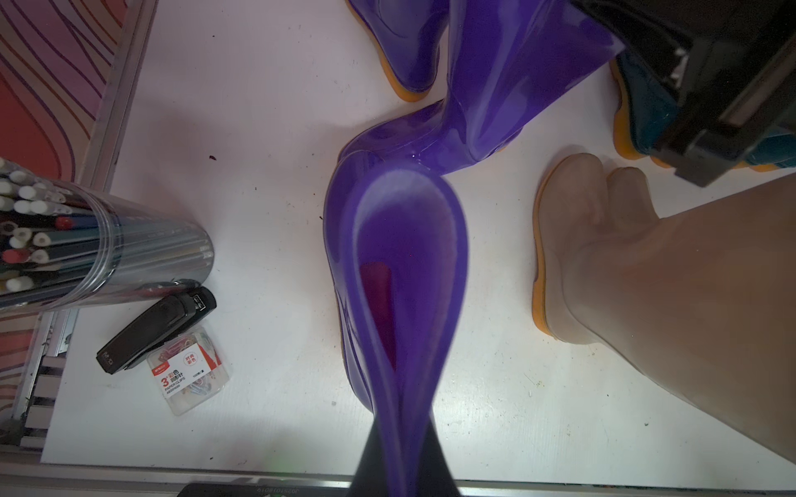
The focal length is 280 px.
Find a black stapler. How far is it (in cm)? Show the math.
Location: (159, 326)
Opposite edges: (144, 312), (164, 341)
Size in the image = sqrt((164 - 144)^2 + (341 - 312)^2) = 35 px
Actual size: about 3.4 cm
Depth = focal length * actual size / size in the image = 280 * 3.4 / 35 = 27.2 cm
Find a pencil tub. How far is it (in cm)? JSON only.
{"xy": [87, 249], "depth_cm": 17.4}
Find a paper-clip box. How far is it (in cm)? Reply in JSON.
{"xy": [189, 370], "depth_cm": 29.2}
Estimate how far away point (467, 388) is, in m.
0.363
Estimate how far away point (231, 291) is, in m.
0.328
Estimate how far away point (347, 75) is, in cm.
38.1
